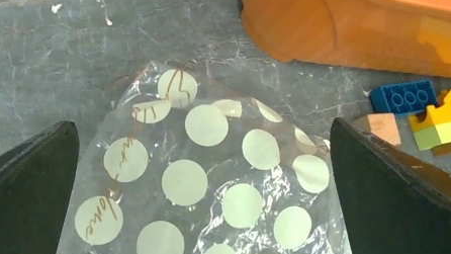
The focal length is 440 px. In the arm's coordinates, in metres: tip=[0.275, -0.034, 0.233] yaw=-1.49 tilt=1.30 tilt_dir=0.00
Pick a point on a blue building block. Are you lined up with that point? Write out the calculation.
Blue building block: pixel (401, 99)
Where the gripper would land if lowered vertically: (141, 194)
Error right in the picture ≈ 0.258 m
Error up in the picture ≈ 0.108 m
Picture right, in the arm's axes = (cos(yaw), sin(yaw)) = (cos(-1.49), sin(-1.49)) = (0.081, -0.997)
Picture up, in the arm's axes = (-sin(yaw), cos(yaw)) = (0.997, 0.081)
Move = error right * picture right + error up * picture up = 0.258 * (0.081, -0.997) + 0.108 * (0.997, 0.081) = (0.129, -0.248) m
Goal = tip + move = (0.275, -0.034) + (0.129, -0.248) = (0.404, -0.282) m
Distance to move = sqrt(0.129^2 + (-0.248)^2) = 0.280 m
Lined up (within 0.02 m)? 0.280 >= 0.02, so no
